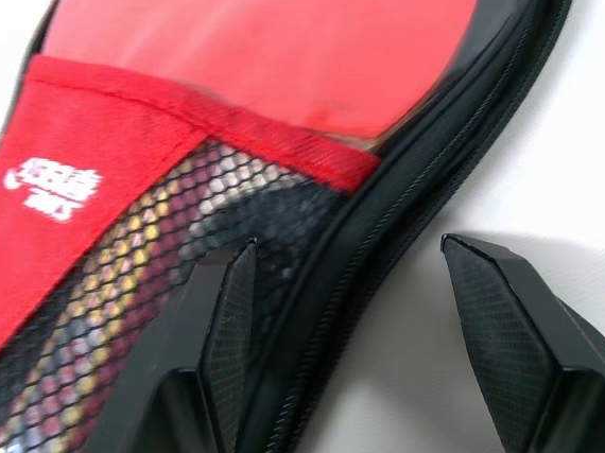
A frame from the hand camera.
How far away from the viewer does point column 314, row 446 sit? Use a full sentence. The distance between the lens and point column 314, row 446 is 4.0 in.
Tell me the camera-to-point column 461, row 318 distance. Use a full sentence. From the viewpoint of this photo, point column 461, row 318 is 3.7 in away.
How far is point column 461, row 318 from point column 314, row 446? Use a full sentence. Measured in 3D, the distance from point column 461, row 318 to point column 314, row 446 is 1.8 in.
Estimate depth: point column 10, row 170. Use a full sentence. Point column 10, row 170 lies at roughly 4.9 in from the camera.
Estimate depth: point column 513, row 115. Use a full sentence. In camera coordinates, point column 513, row 115 has a depth of 4.3 in.
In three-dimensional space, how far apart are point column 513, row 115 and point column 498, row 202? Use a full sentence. The segment joining point column 513, row 115 and point column 498, row 202 has a length of 0.9 in.
